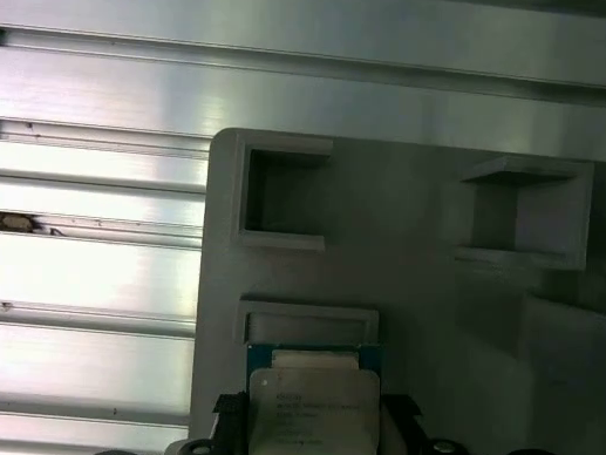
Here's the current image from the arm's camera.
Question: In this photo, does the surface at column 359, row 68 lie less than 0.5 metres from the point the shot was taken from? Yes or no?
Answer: Yes

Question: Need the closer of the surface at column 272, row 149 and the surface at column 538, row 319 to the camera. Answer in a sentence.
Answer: The nearer one is the surface at column 272, row 149.

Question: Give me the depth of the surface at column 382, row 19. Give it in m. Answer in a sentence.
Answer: The depth is 0.204 metres.

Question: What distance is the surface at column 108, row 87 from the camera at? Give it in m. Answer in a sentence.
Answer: The depth is 0.197 metres.

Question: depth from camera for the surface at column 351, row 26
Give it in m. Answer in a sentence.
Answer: The camera is 0.203 metres from the surface at column 351, row 26.

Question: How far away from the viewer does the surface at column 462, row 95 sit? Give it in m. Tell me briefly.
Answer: Roughly 0.206 metres from the viewpoint.

